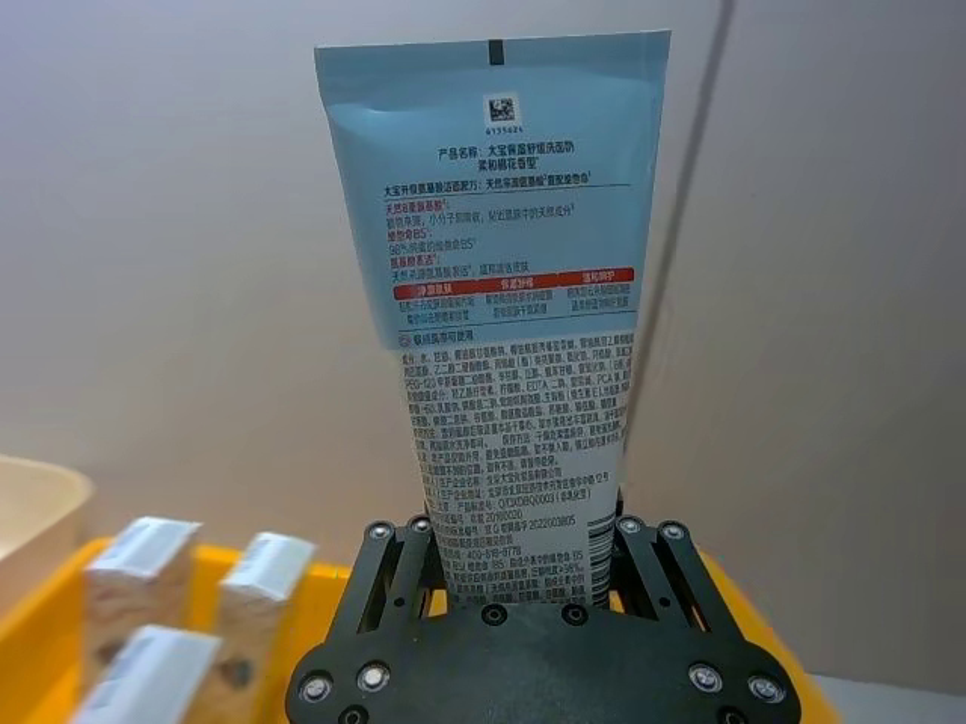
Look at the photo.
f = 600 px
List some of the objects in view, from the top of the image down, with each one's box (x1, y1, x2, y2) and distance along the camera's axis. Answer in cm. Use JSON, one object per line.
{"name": "beige plastic container", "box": [0, 456, 92, 617], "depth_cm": 44.2}
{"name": "yellow plastic bin", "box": [0, 540, 839, 724], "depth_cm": 32.4}

